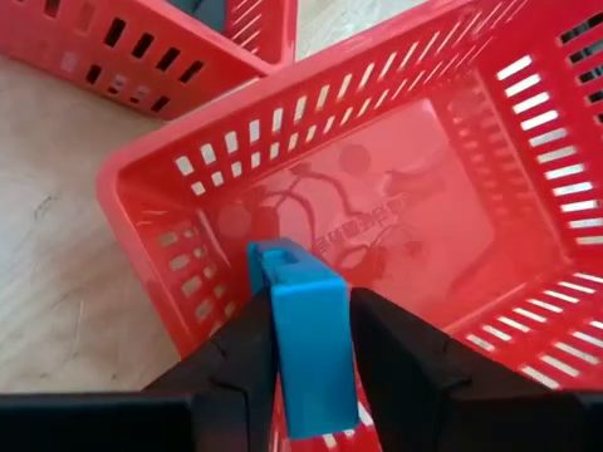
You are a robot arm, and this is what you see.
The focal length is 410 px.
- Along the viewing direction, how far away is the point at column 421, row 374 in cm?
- ~6.6 cm
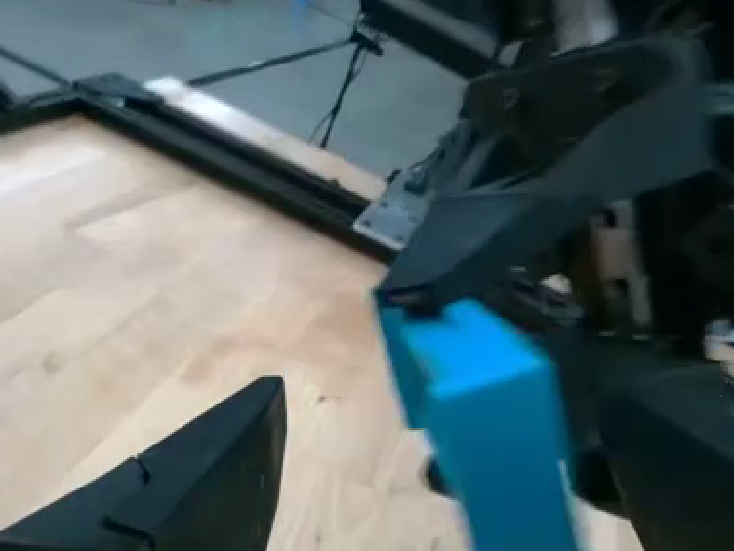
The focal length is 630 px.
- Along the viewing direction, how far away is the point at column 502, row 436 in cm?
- ~8.4 cm
